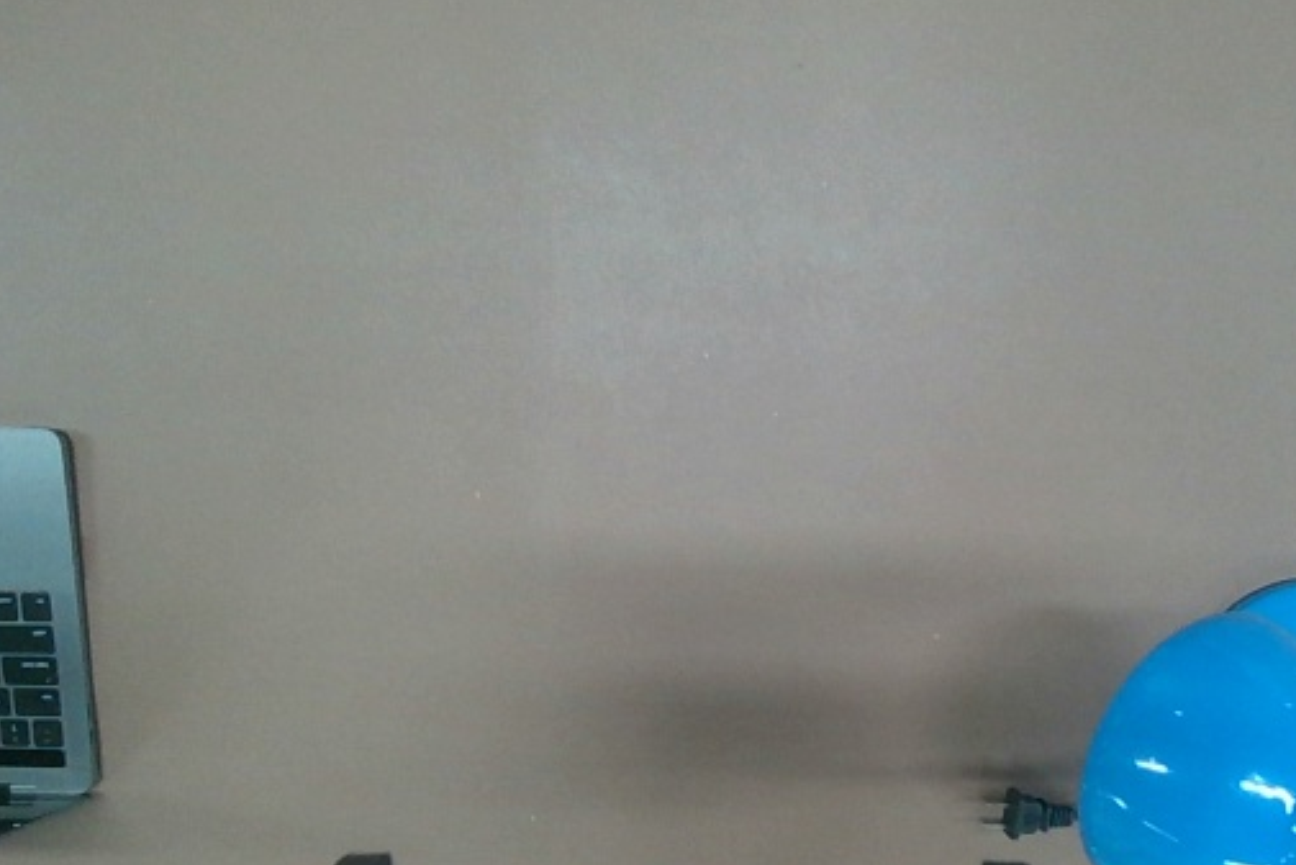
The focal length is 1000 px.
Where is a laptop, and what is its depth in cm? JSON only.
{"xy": [19, 755], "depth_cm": 56.5}
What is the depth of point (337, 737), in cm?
57.2
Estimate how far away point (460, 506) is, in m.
0.552
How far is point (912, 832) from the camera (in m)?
0.578
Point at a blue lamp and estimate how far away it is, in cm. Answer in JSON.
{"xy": [1251, 794], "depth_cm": 32.7}
